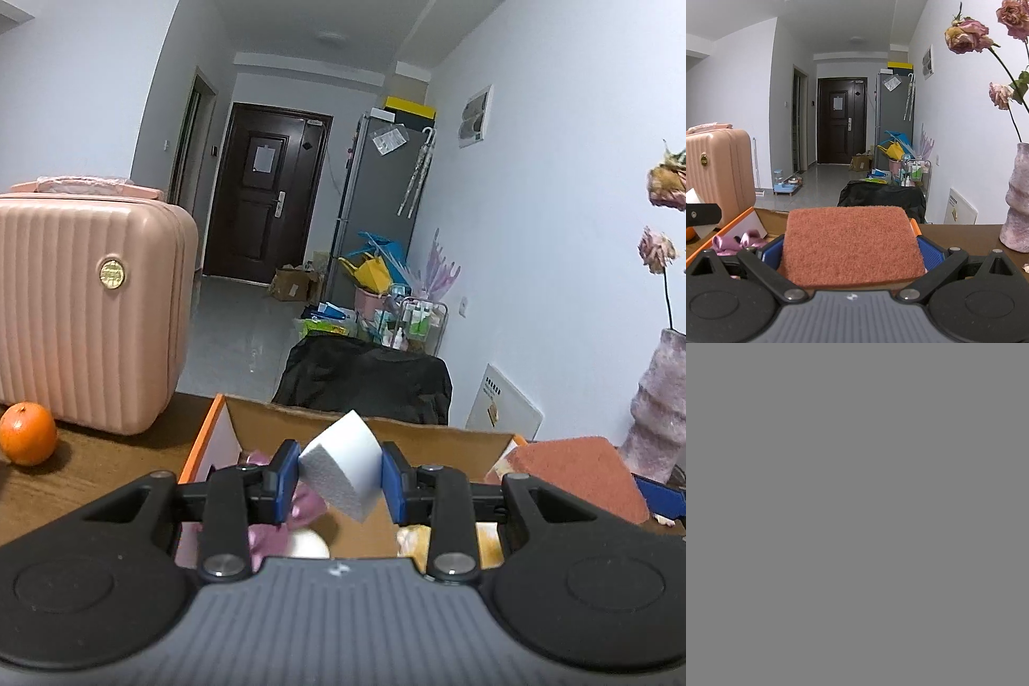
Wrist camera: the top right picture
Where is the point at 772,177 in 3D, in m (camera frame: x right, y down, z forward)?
(-1.250, 0.078, 2.726)

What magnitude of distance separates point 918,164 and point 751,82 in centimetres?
245.4

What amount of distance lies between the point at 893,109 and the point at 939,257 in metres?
2.854

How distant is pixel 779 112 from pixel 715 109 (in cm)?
109.9

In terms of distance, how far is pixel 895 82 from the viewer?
263.4 cm

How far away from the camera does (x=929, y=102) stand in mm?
1899

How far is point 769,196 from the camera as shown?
106.44 inches

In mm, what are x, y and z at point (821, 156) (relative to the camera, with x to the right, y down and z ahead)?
(-868, -378, 4782)

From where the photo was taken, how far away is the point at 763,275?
0.199 ft

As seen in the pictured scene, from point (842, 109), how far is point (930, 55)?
9.918 feet

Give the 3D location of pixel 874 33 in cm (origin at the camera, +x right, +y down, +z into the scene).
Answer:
(30.9, -248.2, 287.4)

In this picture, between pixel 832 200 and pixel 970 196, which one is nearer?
pixel 970 196

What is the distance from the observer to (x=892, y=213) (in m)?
0.144

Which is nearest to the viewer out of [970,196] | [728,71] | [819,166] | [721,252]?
[721,252]

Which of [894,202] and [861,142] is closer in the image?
[894,202]

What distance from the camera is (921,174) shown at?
1750 mm

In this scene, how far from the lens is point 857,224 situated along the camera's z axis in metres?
0.132

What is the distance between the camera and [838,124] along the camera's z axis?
180.01 inches

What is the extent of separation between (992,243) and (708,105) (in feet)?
11.960

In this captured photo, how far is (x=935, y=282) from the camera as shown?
59 mm

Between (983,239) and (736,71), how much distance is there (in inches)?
129.07

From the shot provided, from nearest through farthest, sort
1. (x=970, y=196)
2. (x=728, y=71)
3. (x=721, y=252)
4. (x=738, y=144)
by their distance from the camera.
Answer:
(x=721, y=252)
(x=738, y=144)
(x=970, y=196)
(x=728, y=71)
